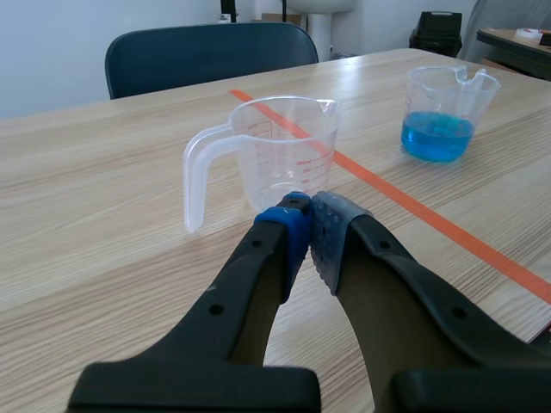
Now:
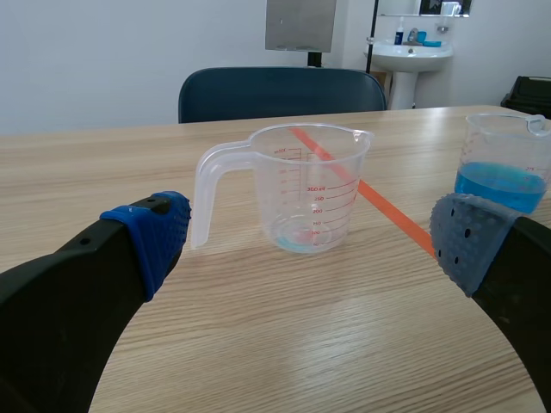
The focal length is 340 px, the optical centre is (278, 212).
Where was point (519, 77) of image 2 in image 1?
[423, 13]
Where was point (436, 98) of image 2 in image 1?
[351, 38]
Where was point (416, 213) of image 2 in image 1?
[374, 165]
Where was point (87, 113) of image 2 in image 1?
out of view
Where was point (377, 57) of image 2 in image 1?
[292, 1]
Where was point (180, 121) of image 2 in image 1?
[112, 97]
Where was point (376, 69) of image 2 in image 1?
[292, 12]
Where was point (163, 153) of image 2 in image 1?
[111, 137]
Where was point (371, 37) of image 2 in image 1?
out of view
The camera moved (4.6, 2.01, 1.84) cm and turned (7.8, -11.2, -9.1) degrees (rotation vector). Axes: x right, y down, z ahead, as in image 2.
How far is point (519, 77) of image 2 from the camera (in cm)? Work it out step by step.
Same point in image 1: (423, 13)
Lens distortion: small
With the camera's turn undone = (423, 13) rotated by (-7.8, 11.2, 9.1) degrees = (525, 83)
Shift in x = 525 - 519 = 6 px, too small to triangulate
Depth ~ 196.8 cm
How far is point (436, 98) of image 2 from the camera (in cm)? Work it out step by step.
Same point in image 1: (351, 38)
Lens distortion: small
With the camera's turn undone = (351, 38) rotated by (-7.8, 11.2, 9.1) degrees = (442, 102)
Shift in x = 442 - 436 = 6 px, too small to triangulate
Depth ~ 224.9 cm
